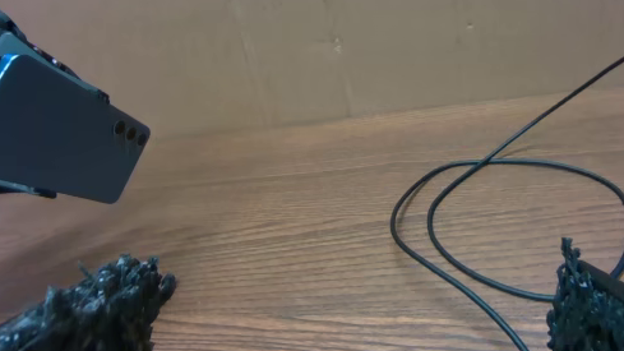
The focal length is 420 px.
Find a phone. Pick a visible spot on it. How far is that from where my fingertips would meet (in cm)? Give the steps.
Where the fingertips would meet: at (359, 280), depth ≈ 9.5 cm
Phone: at (47, 138), depth ≈ 28.3 cm
Forward = object depth − fingertip depth = 28.3 − 9.5 = 18.8 cm
Right of the fingertips ≈ -21.6 cm
Down from the fingertips ≈ -2.8 cm
Straight-line distance = √(forward² + right² + down²) = √(18.8² + (-21.6)² + (-2.8)²) = 28.8 cm
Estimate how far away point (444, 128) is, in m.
0.560
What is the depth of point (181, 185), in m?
0.571
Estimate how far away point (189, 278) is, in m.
0.391
